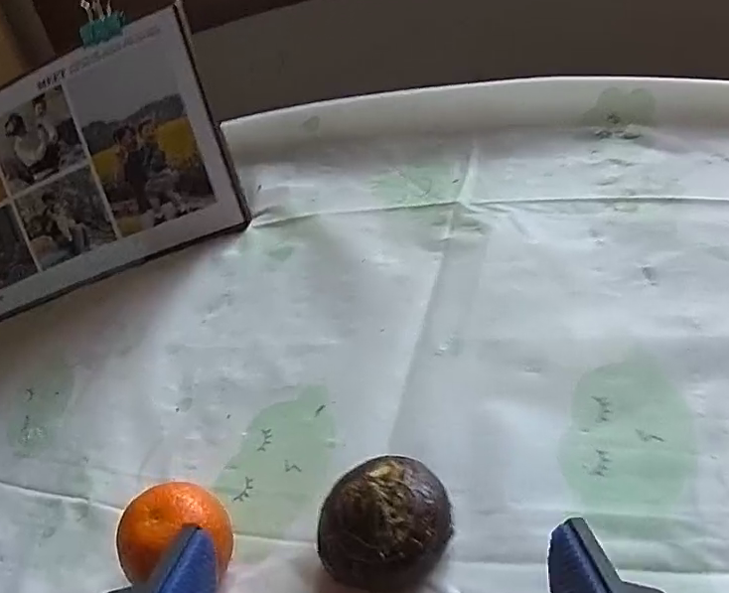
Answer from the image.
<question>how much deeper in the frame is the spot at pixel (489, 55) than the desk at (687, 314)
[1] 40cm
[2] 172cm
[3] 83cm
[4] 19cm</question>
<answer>1</answer>
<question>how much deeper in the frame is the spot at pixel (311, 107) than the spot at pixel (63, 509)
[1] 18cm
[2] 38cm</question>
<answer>1</answer>
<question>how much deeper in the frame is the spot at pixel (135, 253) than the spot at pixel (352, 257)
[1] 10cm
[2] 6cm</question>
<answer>2</answer>
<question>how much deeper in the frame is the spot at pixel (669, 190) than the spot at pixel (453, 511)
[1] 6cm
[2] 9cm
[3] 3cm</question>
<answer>2</answer>
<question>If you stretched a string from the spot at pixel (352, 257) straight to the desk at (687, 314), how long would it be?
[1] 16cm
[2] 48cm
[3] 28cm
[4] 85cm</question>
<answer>1</answer>
